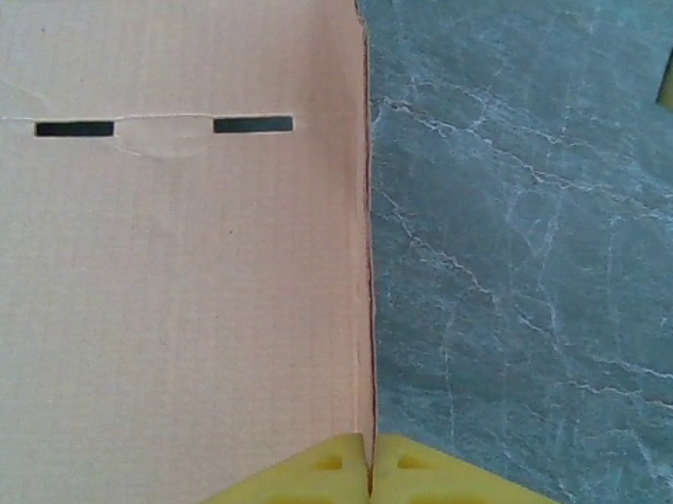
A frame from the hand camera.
(1) I want to know how far the surface at (377,169) is from the surface at (343,304). Report lengths in cm. Tell me briefly.
Solution: Straight line: 5.4 centimetres.
(2) Measure how far the surface at (529,3) and the surface at (259,136) are from each other. Report lengths in cm. Tell me briefly.
Solution: approx 14.3 centimetres
(3) Pick the farther one: the surface at (488,186) or the surface at (259,136). Tell me briefly.
Solution: I think the surface at (488,186).
(4) What's the camera's distance to the surface at (370,10)? Report lengths in cm. Tell me briefly.
Solution: 19.9 centimetres from the camera.
